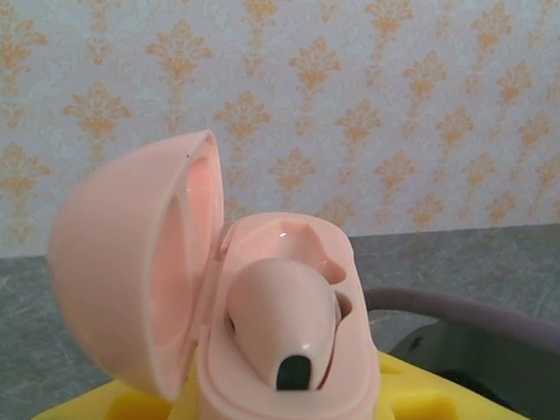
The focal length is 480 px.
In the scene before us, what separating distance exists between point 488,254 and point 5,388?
0.59m

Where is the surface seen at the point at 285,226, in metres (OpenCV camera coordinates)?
(0.001, 0.003, 0.084)

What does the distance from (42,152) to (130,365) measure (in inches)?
17.48

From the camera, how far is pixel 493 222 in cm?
74.4

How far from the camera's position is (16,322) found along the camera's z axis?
1.375 feet

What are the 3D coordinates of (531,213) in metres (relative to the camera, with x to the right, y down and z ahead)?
(0.397, 0.004, 0.766)

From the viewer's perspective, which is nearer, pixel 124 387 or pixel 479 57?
pixel 124 387

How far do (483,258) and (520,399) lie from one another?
1.863 ft

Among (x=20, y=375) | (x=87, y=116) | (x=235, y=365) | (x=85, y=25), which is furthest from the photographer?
(x=87, y=116)

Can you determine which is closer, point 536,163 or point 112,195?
point 112,195

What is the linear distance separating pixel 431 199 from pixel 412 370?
62.3 cm

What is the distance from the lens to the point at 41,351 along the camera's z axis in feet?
1.31

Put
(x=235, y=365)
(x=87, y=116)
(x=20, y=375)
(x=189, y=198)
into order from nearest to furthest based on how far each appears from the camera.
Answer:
1. (x=235, y=365)
2. (x=189, y=198)
3. (x=20, y=375)
4. (x=87, y=116)

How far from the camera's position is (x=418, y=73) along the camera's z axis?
1.810 feet

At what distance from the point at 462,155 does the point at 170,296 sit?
2.096ft

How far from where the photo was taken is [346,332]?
62mm

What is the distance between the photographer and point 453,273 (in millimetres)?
616

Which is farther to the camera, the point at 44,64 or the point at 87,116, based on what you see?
the point at 87,116

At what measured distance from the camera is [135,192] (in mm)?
61

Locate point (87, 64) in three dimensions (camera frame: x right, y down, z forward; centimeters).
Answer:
(-17.1, -13.0, 42.2)

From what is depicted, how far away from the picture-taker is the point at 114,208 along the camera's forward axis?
60 millimetres

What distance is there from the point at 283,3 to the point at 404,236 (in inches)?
14.28

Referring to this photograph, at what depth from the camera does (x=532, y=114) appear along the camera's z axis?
65.2 cm
